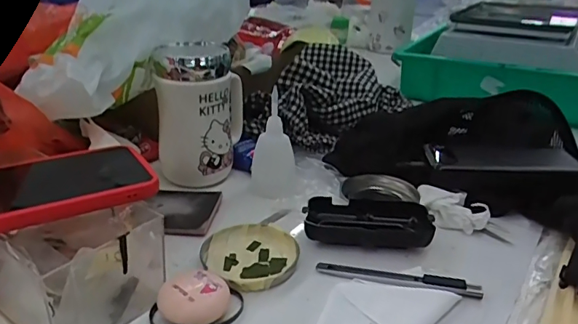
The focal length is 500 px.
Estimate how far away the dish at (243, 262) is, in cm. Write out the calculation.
Endpoints: (200, 256), (299, 256)
Real size: about 8.2 cm
Apparent size = 299 - 200 = 99 px
Depth = focal length * real size / apparent size = 500 * 8.2 / 99 = 41.4 cm
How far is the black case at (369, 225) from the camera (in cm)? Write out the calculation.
Endpoints: (304, 220), (435, 228)
Real size: about 11.8 cm
Apparent size = sqrt((435 - 304)^2 + (228 - 220)^2) = 131 px
Depth = focal length * real size / apparent size = 500 * 11.8 / 131 = 45.0 cm
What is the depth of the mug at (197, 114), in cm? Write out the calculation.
Endpoints: (194, 42), (203, 187)
Real size: about 15.2 cm
Apparent size = sqrt((203 - 194)^2 + (187 - 42)^2) = 145 px
Depth = focal length * real size / apparent size = 500 * 15.2 / 145 = 52.4 cm
